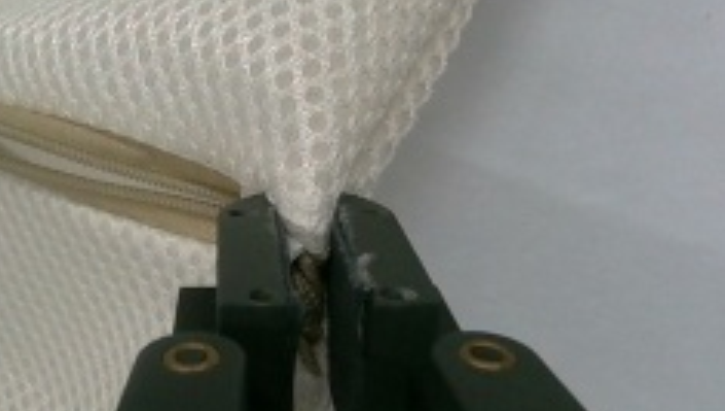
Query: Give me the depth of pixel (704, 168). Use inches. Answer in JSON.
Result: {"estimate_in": 6.8}
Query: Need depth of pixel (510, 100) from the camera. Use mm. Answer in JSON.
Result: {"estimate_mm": 185}
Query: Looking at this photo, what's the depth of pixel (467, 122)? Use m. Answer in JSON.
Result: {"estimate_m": 0.184}
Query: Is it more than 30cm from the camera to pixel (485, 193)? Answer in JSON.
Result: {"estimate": false}
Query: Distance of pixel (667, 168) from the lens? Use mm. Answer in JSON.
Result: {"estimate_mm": 173}
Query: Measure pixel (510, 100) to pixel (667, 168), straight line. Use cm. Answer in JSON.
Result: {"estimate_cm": 4.1}
